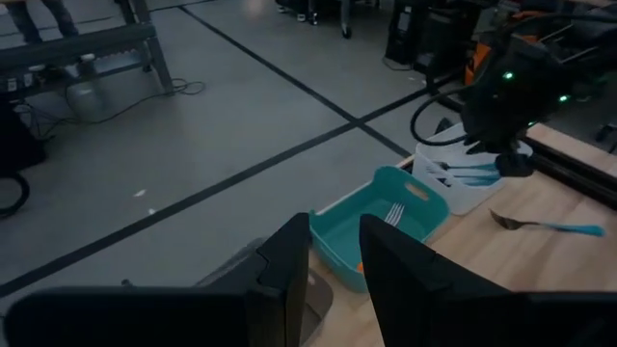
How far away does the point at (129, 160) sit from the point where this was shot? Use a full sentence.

As far as I can tell, the point at (129, 160) is 196.1 centimeters from the camera.

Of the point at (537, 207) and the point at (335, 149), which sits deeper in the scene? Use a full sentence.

Between the point at (335, 149) and the point at (537, 207), the one that lies farther from the camera is the point at (335, 149).

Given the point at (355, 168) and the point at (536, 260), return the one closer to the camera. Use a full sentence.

Between the point at (536, 260) and the point at (355, 168), the nearer to the camera turns out to be the point at (536, 260).

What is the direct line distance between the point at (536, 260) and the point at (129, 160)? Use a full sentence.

The 3D distance between the point at (536, 260) and the point at (129, 160) comes to 211.4 centimeters.

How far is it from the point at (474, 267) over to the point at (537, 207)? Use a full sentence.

The distance from the point at (474, 267) to the point at (537, 207) is 20.8 centimeters.

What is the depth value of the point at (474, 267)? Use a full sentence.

Seen from the camera, the point at (474, 267) lies at a depth of 49.2 centimeters.

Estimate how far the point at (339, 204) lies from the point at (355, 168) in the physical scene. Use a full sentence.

The point at (339, 204) lies at a distance from the point at (355, 168) of about 143.0 centimeters.

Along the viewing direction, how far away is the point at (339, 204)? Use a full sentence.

Measured from the camera, the point at (339, 204) is 52.6 centimeters away.

